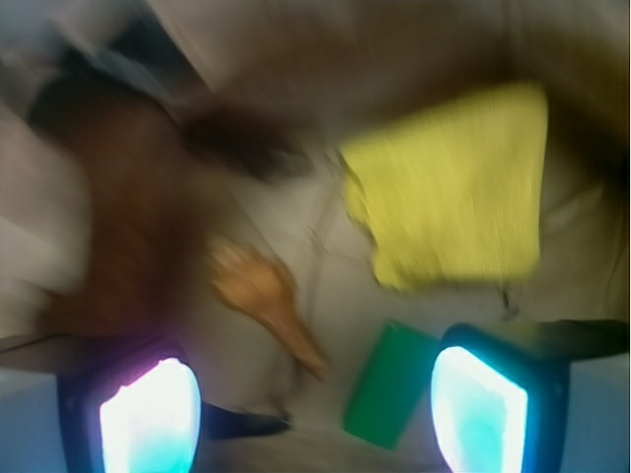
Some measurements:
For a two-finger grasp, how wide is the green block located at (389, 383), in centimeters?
Approximately 3.1 centimeters
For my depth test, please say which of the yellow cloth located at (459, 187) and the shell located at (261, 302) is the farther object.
The shell
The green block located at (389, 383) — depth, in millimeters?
Approximately 161 millimeters
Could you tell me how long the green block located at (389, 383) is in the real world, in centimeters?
Approximately 6.3 centimeters
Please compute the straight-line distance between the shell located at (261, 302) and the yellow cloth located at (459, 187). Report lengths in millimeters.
Approximately 100 millimeters
